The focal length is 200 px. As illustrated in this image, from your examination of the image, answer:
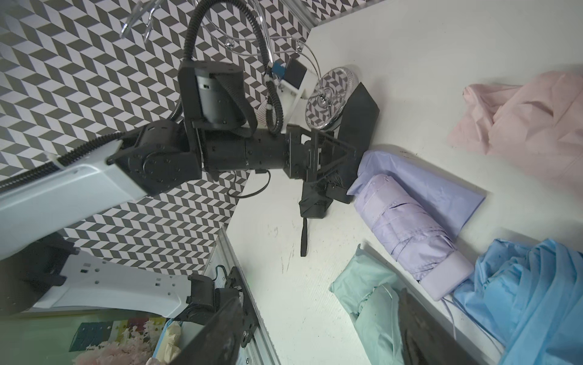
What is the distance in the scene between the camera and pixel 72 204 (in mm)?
218

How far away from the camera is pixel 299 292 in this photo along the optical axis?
0.376 metres

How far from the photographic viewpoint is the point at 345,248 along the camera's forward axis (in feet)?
1.090

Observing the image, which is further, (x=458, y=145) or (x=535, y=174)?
(x=458, y=145)

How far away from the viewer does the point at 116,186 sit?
0.222 metres

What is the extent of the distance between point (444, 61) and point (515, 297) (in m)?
0.302

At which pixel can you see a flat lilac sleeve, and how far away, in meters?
(441, 187), 0.242 meters

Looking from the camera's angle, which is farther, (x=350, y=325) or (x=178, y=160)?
(x=350, y=325)

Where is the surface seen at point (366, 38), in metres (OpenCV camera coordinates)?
(0.141, -0.310, 0.448)

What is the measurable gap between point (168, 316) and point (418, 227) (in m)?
0.479

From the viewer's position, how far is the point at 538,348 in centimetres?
13.2

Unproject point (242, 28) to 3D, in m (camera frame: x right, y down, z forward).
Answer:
(-0.175, -0.440, 0.596)

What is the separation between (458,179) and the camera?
248mm

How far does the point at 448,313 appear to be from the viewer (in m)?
0.218

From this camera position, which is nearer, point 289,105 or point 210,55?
point 289,105

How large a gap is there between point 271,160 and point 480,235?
0.844 feet

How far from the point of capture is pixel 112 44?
45.4cm

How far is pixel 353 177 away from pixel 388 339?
214 millimetres
